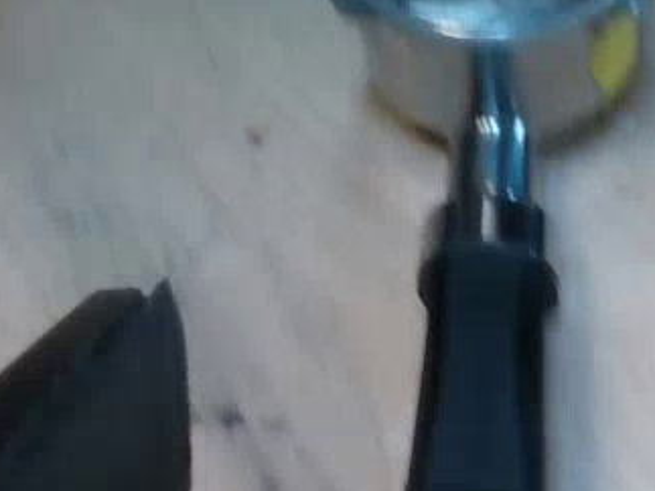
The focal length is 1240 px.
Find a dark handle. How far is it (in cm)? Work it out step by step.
Location: (475, 481)
Opposite edges: (420, 385), (542, 390)
Size in pixels = √((542 - 420)² + (390 - 385)²) = 122 px
True size ≈ 2.0 cm
Distance = focal length · true size / size in pixels = 1240 · 2.0 / 122 = 20.3 cm
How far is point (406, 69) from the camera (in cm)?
23.8
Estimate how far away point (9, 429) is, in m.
0.08
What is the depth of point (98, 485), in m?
0.09
